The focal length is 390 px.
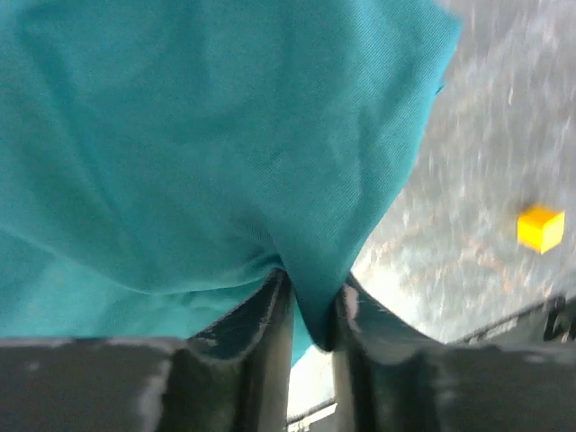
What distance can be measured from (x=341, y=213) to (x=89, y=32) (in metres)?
0.128

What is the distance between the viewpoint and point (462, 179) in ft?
0.950

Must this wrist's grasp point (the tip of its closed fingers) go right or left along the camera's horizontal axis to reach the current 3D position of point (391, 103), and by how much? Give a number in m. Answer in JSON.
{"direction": "right", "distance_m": 0.030}

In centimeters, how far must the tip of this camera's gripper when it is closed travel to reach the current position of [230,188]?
4.5

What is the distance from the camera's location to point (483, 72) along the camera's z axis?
0.262 m

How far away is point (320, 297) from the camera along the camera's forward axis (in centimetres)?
11.9

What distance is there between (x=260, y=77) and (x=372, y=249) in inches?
6.48

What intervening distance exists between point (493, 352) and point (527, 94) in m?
0.320

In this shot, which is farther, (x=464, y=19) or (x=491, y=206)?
(x=491, y=206)

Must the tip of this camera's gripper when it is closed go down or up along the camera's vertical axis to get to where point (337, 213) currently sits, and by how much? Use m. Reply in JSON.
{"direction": "up", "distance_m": 0.020}

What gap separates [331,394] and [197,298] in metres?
0.176

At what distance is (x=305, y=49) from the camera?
0.147 metres

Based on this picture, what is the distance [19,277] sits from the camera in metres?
0.188

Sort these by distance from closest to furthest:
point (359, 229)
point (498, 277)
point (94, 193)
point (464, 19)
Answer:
point (359, 229), point (94, 193), point (464, 19), point (498, 277)

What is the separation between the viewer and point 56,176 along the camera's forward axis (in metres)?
0.175

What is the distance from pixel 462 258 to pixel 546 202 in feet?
0.338

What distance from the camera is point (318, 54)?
0.473 ft

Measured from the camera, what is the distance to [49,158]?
0.173 metres

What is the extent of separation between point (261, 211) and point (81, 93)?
0.095 metres

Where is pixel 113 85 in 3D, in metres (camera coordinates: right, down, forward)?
(-0.073, -0.055, 0.169)

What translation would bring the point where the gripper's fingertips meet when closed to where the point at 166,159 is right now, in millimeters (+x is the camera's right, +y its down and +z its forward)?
(-60, -43, 21)

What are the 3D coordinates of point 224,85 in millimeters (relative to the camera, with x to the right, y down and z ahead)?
(-26, -54, 161)

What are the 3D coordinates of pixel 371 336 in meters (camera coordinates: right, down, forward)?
(0.017, 0.024, 0.076)

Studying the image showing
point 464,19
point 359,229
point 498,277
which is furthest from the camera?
point 498,277

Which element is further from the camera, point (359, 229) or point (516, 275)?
point (516, 275)

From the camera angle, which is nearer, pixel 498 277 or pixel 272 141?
pixel 272 141

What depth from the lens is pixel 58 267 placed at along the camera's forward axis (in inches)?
7.55
